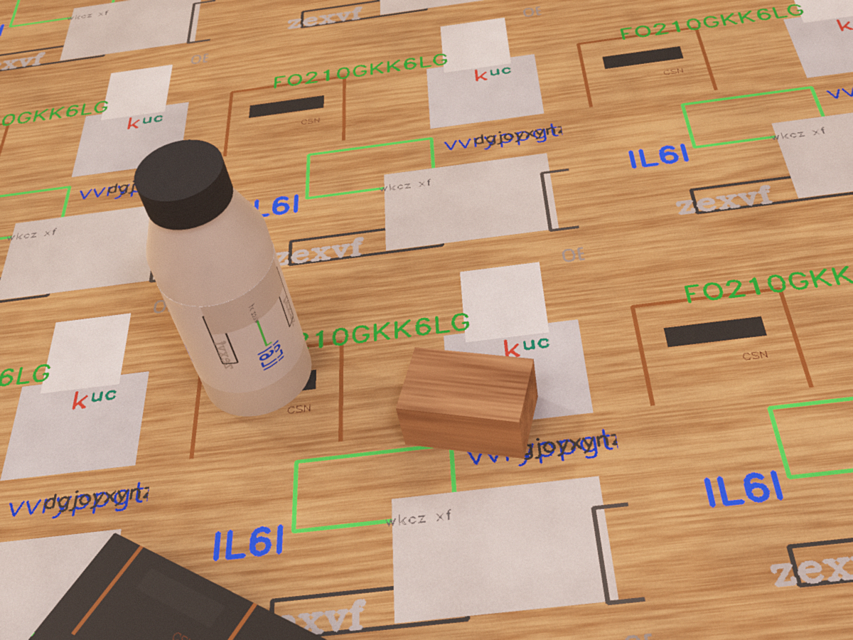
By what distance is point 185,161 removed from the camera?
395 mm

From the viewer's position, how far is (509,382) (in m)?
0.424

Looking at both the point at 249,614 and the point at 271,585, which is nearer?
the point at 249,614

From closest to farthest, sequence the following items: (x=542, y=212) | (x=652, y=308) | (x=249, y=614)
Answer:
(x=249, y=614)
(x=652, y=308)
(x=542, y=212)

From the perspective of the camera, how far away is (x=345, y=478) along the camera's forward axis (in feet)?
1.423

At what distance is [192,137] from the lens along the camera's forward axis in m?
0.577

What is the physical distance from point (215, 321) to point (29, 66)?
29.2cm

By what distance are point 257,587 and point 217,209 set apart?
0.425 ft

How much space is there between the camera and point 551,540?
0.405m

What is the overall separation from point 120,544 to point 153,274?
92mm

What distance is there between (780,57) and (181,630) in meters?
0.371

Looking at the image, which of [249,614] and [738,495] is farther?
[738,495]

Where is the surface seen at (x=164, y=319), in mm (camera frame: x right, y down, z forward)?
(-109, 0, 499)

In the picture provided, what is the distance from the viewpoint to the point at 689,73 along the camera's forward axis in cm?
55.6

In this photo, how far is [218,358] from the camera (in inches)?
17.05

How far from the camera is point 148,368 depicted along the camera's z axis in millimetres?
482

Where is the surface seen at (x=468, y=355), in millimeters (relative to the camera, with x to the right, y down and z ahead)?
(15, 13, 434)
